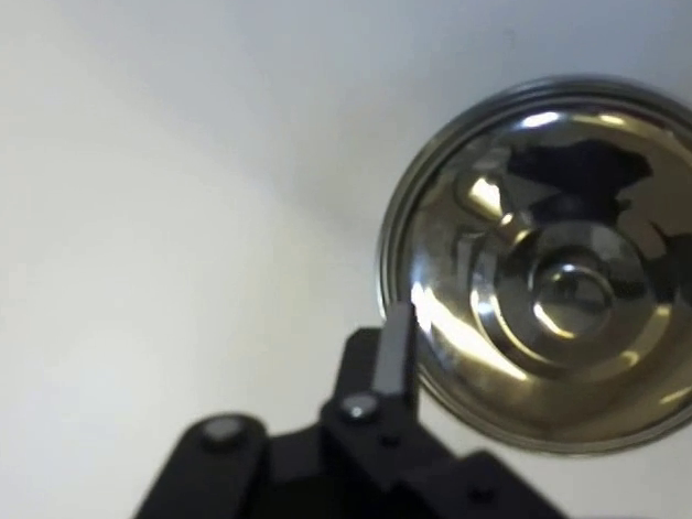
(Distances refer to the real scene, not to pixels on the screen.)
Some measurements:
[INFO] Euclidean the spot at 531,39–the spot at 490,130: 2cm
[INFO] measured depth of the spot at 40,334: 23cm
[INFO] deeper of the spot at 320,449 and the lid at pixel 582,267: the lid at pixel 582,267
